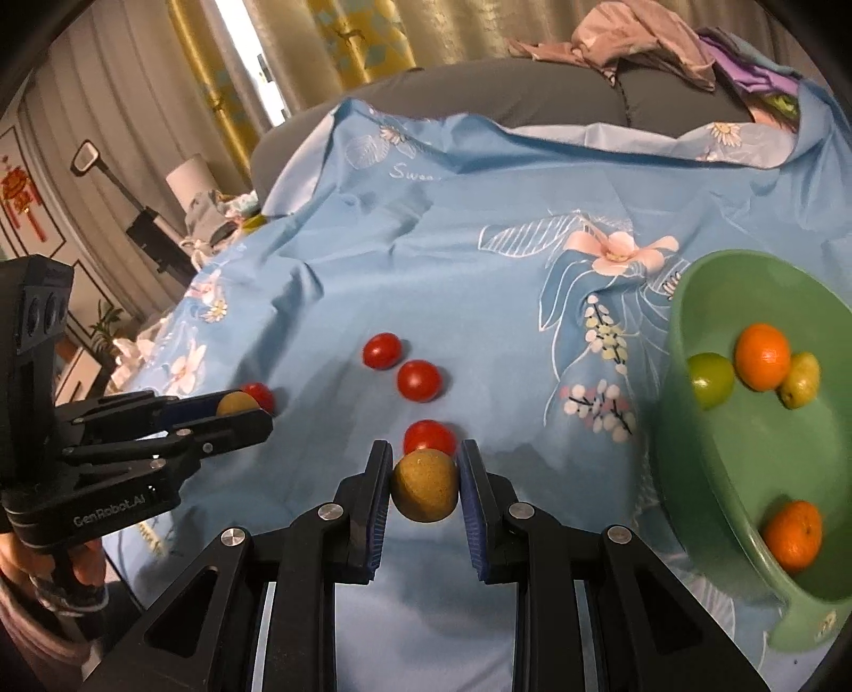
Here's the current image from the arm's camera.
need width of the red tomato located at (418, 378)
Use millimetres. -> 28mm
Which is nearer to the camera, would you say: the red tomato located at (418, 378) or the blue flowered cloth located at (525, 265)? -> the red tomato
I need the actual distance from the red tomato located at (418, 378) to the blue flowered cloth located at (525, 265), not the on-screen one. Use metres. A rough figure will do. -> 0.14m
